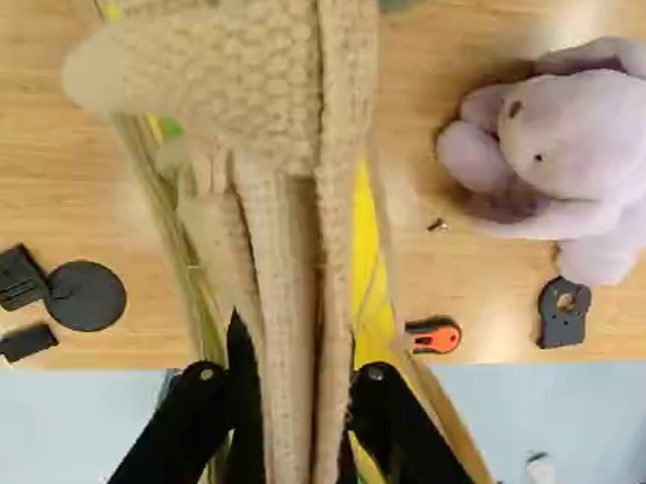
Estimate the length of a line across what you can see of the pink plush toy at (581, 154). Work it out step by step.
Actual span ≈ 25.8 cm
Endpoints: (537, 61), (633, 265)
Span in pixels = √((633 − 537)² + (265 − 61)²) = 225 px
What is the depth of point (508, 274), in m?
0.501
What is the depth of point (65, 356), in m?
0.457
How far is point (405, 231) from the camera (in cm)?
46.7
